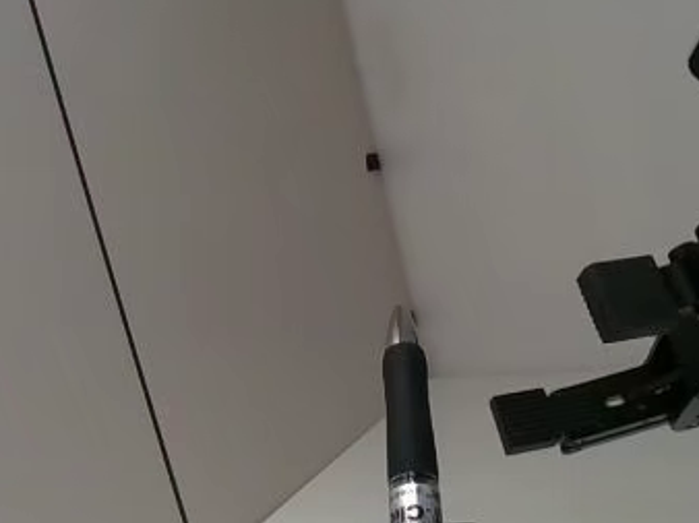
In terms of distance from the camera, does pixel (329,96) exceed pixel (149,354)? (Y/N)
Y.
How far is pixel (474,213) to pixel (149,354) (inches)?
Roughly 15.9 inches in a straight line.
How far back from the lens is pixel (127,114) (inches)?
It's roughly 23.5 inches from the lens.
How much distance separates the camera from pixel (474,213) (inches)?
I'd estimate 33.8 inches.
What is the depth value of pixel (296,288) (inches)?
29.4 inches, roughly.
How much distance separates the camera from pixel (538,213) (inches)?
Somewhere near 32.5 inches.
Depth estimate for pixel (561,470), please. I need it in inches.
About 24.7 inches from the camera.
